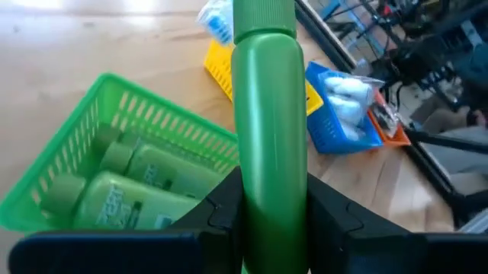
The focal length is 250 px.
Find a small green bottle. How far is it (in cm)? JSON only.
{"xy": [112, 202], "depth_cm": 14.2}
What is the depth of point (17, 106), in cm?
18.5
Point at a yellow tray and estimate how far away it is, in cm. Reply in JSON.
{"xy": [219, 53], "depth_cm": 30.5}
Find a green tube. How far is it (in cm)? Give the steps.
Pixel: (268, 78)
Edges: (238, 138), (305, 135)
Span in the image = √((305 − 238)² + (138 − 135)²) = 67 px
Actual span ≈ 2.1 cm
Depth = focal length × actual span / span in the image = 250 × 2.1 / 67 = 7.8 cm
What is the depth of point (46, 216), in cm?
13.2
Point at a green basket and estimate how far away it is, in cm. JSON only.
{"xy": [117, 103], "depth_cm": 19.1}
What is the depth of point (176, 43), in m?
0.326
